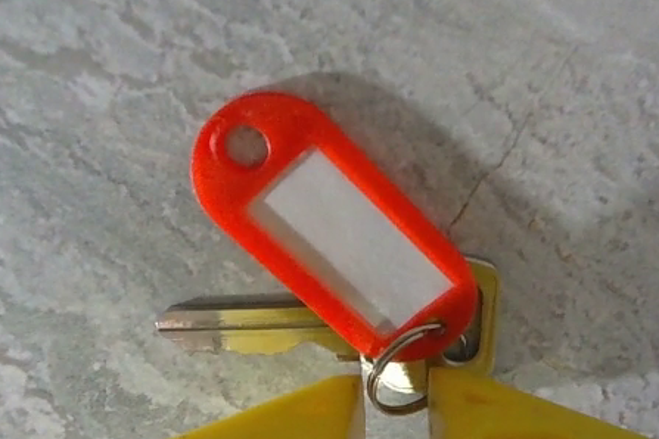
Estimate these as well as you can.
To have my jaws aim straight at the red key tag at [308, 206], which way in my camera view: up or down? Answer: up
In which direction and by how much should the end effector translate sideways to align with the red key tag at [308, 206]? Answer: left by 13mm
